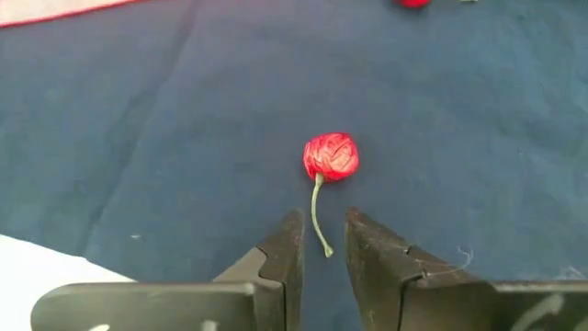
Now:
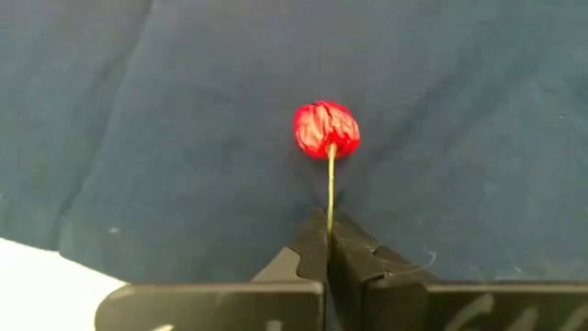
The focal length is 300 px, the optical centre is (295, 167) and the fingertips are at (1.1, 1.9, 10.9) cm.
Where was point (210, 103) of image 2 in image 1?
[228, 132]
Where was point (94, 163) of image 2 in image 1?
[120, 178]
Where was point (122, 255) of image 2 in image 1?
[142, 258]
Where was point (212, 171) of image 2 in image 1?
[226, 188]
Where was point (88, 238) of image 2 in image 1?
[112, 243]
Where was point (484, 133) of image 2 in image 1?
[460, 165]
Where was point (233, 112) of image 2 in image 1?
[249, 140]
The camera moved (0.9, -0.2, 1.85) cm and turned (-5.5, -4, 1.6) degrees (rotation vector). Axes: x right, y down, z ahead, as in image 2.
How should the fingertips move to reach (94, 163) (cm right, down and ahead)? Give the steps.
Match in image 1: (120, 178)
Lens distortion: small
Corrected for the turn = (120, 178) rotated by (5.5, 4, -1.6) degrees = (147, 154)
Parallax in x = 147 - 94 = 53 px
Pixels from centre = 147 - 295 = -148 px
Depth = (focal length * move right - pixels from centre * move ahead) / parallax = (300 * 0.9 - (-148) * 1.85) / 53 = (270 - (-273.8)) / 53 = 543.8 / 53 = 10.3 cm
Right of the camera = (x - centre x) * depth / focal length = (94 - 295) * 10.3 / 300 = -6.9 cm
Down from the camera = (y - centre y) * depth / focal length = (163 - 167) * 10.3 / 300 = -0.1 cm
Offset = (right, down, depth) - fingertips = (-6.9, -0.1, 10.3) - (1.1, 1.9, 10.9) = (-8.0, -2.0, -0.6) cm
Would closing now pinch that exact spot? no
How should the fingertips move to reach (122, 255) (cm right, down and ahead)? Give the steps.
Match in image 1: (142, 258)
Lens distortion: small
Corrected for the turn = (142, 258) rotated by (5.5, 4, -1.6) degrees = (173, 229)
Parallax in x = 173 - 122 = 51 px
Pixels from centre = 173 - 295 = -122 px
Depth = (focal length * move right - pixels from centre * move ahead) / parallax = (300 * 0.9 - (-122) * 1.85) / 51 = (270 - (-225.7)) / 51 = 495.7 / 51 = 9.7 cm
Right of the camera = (x - centre x) * depth / focal length = (122 - 295) * 9.7 / 300 = -5.6 cm
Down from the camera = (y - centre y) * depth / focal length = (255 - 167) * 9.7 / 300 = 2.8 cm
Offset = (right, down, depth) - fingertips = (-5.6, 2.8, 9.7) - (1.1, 1.9, 10.9) = (-6.7, 0.9, -1.2) cm
Would closing now pinch that exact spot? no
